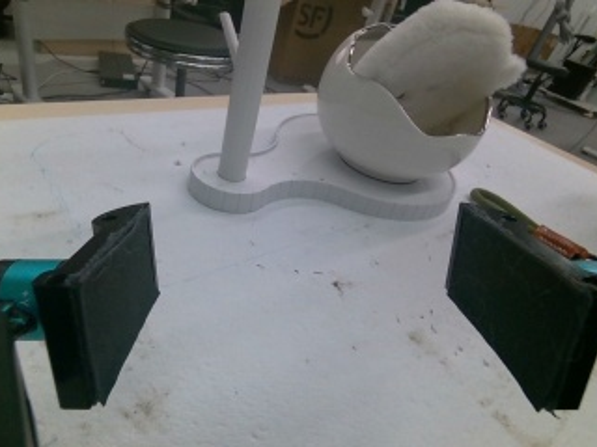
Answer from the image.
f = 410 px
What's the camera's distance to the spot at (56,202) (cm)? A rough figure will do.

23

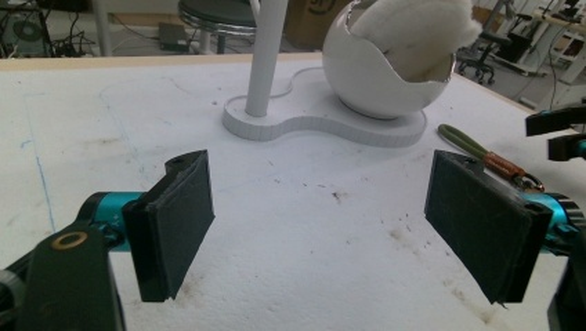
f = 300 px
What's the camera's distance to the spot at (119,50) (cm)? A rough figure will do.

171

